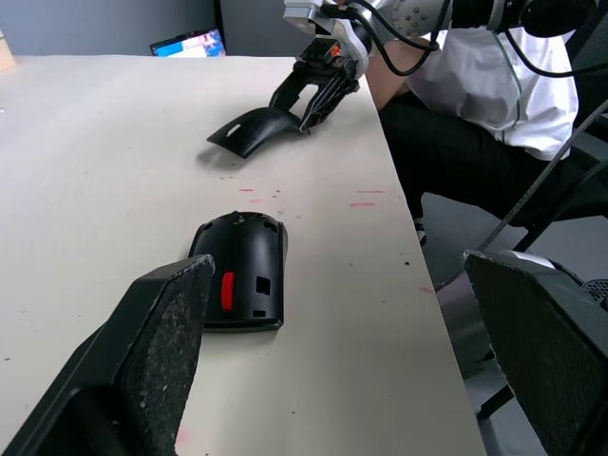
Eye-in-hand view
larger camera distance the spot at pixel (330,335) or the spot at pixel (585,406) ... The spot at pixel (330,335).
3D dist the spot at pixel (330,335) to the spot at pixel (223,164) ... 22 cm.
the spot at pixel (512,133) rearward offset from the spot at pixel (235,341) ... 63 cm.
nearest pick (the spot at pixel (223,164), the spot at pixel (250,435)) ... The spot at pixel (250,435).
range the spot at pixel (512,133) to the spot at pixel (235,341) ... 86 cm.
